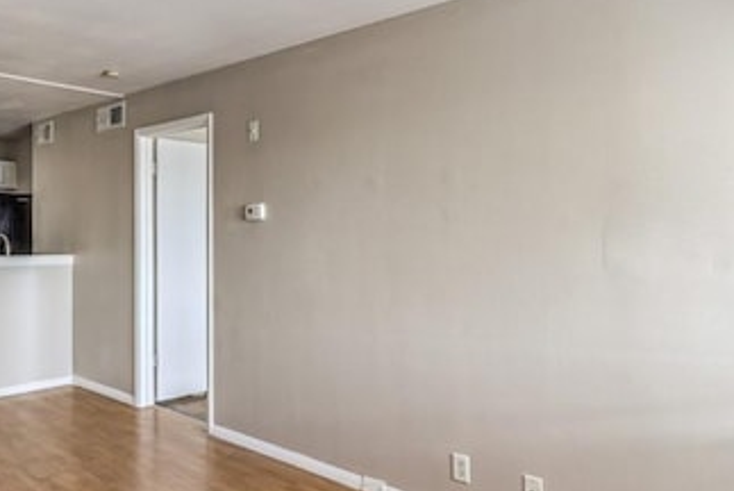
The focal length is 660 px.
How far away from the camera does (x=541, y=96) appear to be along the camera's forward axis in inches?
117

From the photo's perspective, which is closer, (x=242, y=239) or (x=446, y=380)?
(x=446, y=380)

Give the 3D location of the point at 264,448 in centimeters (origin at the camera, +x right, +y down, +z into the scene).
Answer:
(-64, 126, 400)

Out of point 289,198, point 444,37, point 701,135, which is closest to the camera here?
point 701,135

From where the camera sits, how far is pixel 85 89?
4.64 m

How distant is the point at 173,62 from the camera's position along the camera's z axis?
4.02 metres

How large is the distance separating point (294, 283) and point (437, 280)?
947mm

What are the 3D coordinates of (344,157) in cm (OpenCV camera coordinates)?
(-14, -47, 361)

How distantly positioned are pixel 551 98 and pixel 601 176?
1.27ft

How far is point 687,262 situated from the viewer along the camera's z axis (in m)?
2.69

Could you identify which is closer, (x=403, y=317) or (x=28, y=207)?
(x=403, y=317)

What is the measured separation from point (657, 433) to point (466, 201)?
1184 millimetres

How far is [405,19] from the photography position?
3361mm

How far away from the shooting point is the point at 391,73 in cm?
342

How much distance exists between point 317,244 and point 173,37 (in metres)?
1.40

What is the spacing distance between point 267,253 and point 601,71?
2.03m

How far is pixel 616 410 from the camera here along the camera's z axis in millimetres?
2834

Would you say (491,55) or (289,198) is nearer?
(491,55)

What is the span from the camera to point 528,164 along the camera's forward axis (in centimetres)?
302

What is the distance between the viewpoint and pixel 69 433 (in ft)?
13.5

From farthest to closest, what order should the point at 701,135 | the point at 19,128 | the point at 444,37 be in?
the point at 19,128, the point at 444,37, the point at 701,135

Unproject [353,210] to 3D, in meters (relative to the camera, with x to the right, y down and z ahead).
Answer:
(-0.09, -0.19, 3.58)

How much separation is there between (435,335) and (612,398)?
2.59 feet
